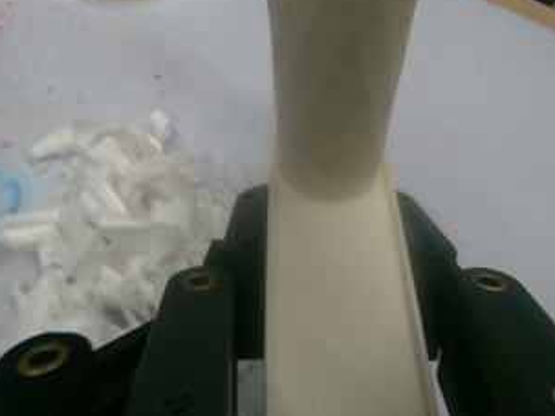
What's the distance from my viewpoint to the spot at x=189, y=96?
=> 221 mm.
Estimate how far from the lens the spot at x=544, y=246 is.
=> 190 mm.
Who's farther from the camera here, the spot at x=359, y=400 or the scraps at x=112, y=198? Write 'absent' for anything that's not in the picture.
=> The scraps at x=112, y=198.
